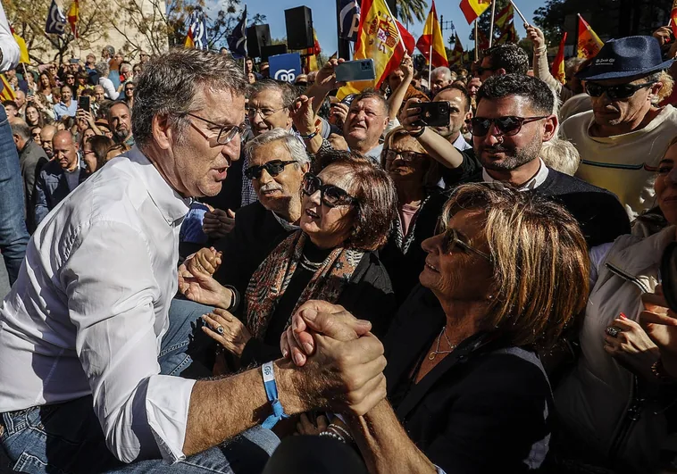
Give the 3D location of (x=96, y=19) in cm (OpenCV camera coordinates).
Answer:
(-1202, -1080, 2627)

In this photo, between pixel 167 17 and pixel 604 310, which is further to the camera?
pixel 167 17

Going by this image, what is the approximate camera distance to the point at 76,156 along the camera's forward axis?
600 centimetres

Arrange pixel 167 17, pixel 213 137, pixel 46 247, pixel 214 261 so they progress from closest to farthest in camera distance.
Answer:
pixel 46 247 → pixel 213 137 → pixel 214 261 → pixel 167 17

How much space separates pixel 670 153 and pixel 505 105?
106 centimetres

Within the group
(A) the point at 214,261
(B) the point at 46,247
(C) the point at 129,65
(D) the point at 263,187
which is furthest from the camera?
(C) the point at 129,65

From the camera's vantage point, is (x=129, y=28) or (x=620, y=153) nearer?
(x=620, y=153)

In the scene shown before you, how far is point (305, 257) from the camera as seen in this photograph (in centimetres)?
280

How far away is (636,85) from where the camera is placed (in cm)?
328

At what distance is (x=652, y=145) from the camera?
3.32 metres

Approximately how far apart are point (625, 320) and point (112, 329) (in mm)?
1649

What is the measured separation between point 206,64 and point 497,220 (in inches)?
45.8

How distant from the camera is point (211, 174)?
1.96 meters

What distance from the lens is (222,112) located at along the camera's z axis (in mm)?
1896

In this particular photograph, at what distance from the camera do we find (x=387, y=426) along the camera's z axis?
1.50 metres

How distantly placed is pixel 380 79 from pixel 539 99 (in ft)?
10.4

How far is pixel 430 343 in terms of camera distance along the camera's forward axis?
7.02ft

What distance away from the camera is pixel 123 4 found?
1067 inches

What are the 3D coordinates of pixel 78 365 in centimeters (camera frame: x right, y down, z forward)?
(-84, 41, 171)

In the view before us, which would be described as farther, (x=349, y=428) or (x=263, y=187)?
(x=263, y=187)

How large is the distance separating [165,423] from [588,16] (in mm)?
21743

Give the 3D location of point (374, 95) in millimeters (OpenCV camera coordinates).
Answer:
(316, -1231, 4621)

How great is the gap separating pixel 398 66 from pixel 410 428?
198 inches
